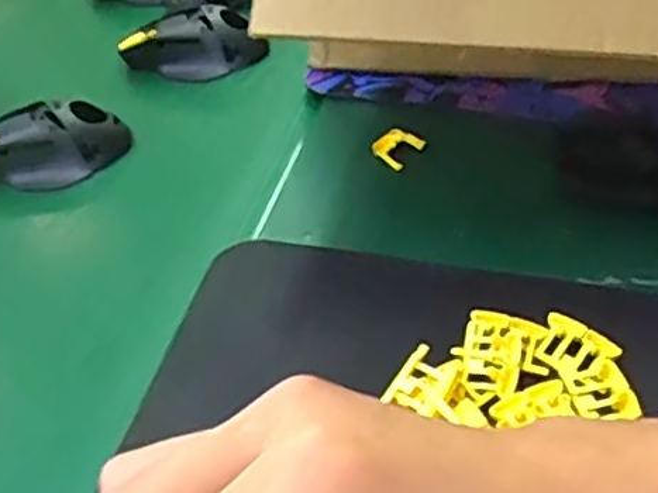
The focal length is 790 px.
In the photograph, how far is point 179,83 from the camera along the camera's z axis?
62.6 cm

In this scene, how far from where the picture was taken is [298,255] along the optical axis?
1.456 ft

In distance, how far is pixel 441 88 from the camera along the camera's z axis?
0.537 m

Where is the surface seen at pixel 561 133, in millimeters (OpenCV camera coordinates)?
(144, -70, 489)

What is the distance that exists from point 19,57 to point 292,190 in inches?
23.50

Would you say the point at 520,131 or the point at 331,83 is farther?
the point at 331,83

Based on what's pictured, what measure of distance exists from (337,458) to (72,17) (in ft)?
3.022

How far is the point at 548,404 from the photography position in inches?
13.63

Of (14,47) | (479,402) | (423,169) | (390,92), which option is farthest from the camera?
(14,47)

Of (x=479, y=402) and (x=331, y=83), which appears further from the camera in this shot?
(x=331, y=83)

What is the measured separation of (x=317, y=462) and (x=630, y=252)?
29.7 cm

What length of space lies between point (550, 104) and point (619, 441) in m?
0.331

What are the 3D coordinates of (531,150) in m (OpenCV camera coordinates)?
(0.123, -0.059, 0.480)

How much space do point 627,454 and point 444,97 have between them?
13.04 inches

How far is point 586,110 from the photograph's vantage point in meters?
0.515

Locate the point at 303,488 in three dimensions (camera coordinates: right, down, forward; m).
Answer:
(-0.006, 0.056, 0.186)

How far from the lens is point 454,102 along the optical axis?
52.5 cm

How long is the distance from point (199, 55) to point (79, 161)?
0.446 ft

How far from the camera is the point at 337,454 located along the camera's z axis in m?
0.190

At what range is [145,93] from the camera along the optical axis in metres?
0.641

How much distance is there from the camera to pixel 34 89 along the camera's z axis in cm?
96.0

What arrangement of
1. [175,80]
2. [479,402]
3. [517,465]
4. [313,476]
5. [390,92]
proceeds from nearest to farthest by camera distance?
[313,476], [517,465], [479,402], [390,92], [175,80]

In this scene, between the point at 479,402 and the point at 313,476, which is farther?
the point at 479,402
